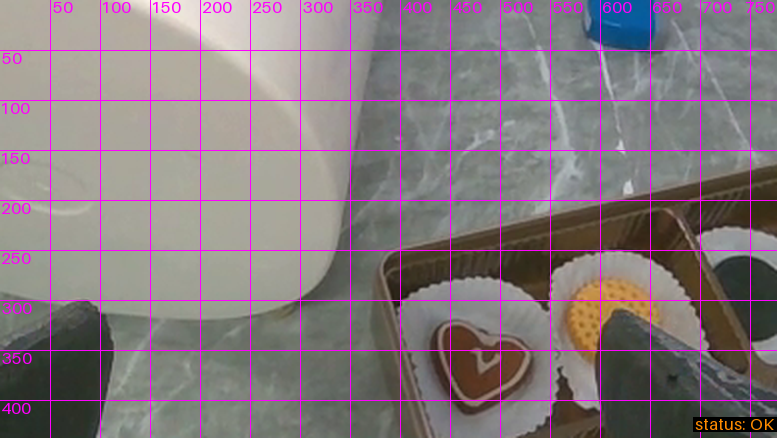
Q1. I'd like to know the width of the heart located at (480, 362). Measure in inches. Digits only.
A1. 1.8

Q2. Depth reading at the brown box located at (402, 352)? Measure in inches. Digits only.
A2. 15.4

